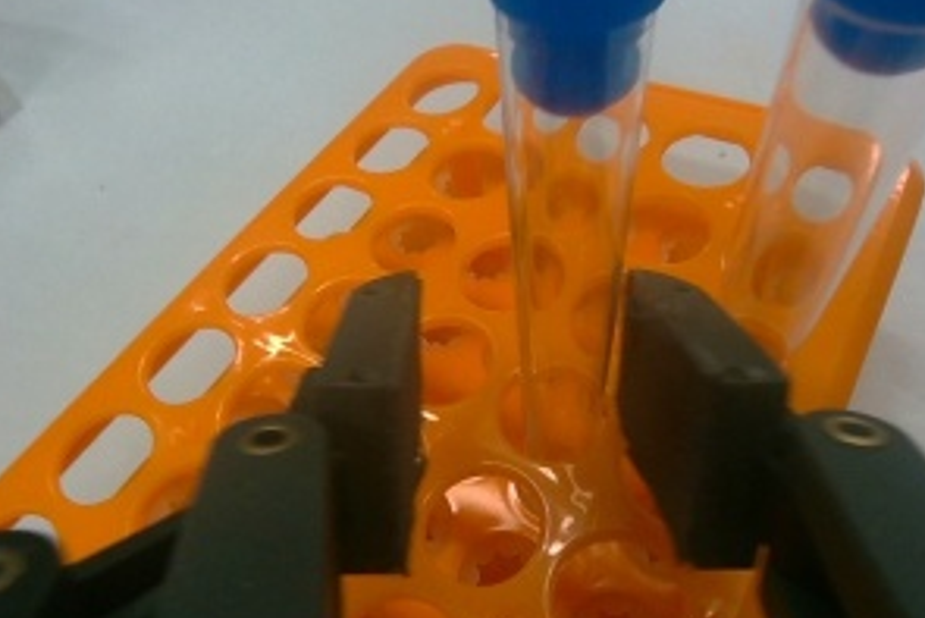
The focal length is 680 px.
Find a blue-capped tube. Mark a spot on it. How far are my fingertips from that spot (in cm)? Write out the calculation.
Where the fingertips would meet: at (526, 375), depth ≈ 11.2 cm
Blue-capped tube: at (895, 14), depth ≈ 5.2 cm
Forward = object depth - fingertip depth = 5.2 - 11.2 = -6.0 cm
Right of the fingertips ≈ 2.4 cm
Down from the fingertips ≈ -3.2 cm
Distance = √(forward² + right² + down²) = √((-6.0)² + 2.4² + (-3.2)²) = 7.2 cm
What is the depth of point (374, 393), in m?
0.072
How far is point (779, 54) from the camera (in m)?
0.233
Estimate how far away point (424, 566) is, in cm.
10.2
